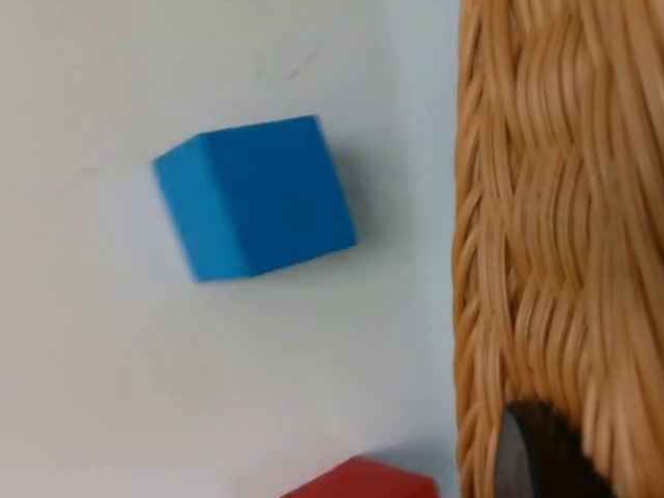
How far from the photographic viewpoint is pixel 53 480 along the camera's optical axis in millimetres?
226

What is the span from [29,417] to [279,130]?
134 millimetres

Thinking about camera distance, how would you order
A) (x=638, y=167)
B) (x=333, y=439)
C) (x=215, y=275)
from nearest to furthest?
(x=638, y=167)
(x=215, y=275)
(x=333, y=439)

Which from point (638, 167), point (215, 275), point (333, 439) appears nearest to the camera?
point (638, 167)

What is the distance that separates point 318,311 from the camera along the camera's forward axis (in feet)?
0.975

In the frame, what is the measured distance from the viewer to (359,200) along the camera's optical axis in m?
0.320

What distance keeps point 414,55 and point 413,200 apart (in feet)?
0.266

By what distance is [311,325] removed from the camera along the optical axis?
29.4cm

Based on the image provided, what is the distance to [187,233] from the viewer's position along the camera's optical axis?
0.830 ft

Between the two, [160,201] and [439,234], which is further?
[439,234]

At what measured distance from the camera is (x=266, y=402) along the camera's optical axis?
276mm

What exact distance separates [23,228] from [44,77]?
0.057 meters

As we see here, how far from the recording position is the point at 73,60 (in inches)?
9.80

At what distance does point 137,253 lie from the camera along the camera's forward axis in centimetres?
25.3

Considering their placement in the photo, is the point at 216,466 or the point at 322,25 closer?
the point at 216,466

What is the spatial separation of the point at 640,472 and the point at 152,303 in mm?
199

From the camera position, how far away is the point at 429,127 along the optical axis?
35.4cm

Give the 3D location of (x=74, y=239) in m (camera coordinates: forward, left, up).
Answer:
(0.240, 0.095, 0.004)

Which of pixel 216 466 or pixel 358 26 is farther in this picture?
pixel 358 26

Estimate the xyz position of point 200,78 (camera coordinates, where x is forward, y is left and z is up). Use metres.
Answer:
(0.278, 0.056, 0.073)

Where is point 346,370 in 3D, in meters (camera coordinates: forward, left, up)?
(0.302, -0.007, -0.058)

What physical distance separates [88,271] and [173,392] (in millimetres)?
57

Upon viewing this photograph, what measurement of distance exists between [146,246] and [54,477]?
90mm
